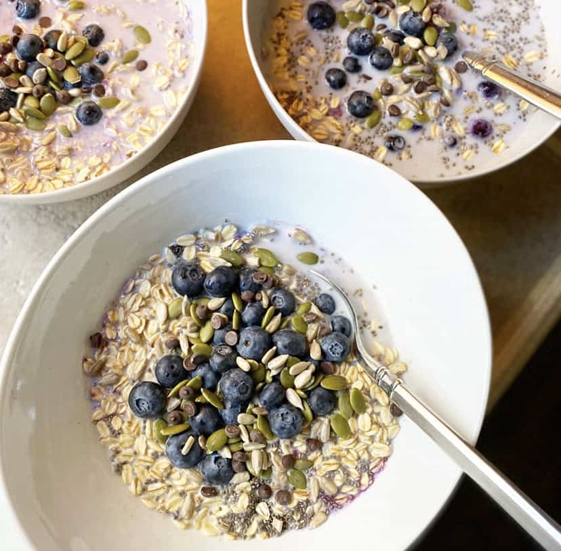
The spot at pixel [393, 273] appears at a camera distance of 393mm.
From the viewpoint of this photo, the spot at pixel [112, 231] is 371mm away.
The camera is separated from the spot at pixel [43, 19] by 426mm.
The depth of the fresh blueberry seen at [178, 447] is 371mm.
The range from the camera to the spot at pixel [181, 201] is 384mm.
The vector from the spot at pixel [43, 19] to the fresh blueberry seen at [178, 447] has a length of 196mm.
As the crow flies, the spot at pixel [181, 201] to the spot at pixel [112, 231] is 31mm.
